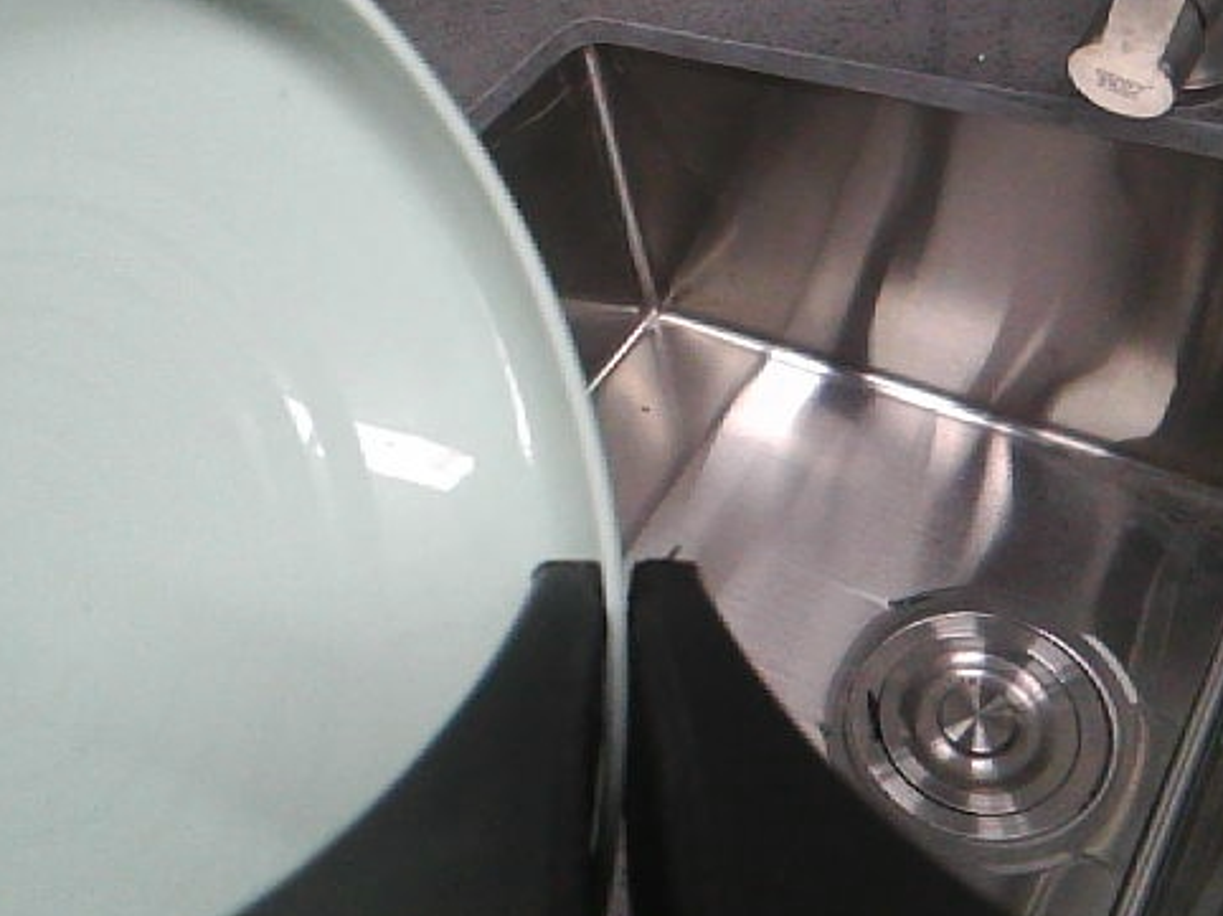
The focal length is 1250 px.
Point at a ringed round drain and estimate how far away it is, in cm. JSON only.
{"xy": [973, 721], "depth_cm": 56.5}
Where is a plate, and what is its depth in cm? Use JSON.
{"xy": [206, 447], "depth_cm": 15.1}
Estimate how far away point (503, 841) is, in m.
0.072
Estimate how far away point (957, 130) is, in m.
0.569
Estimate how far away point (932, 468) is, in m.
0.662
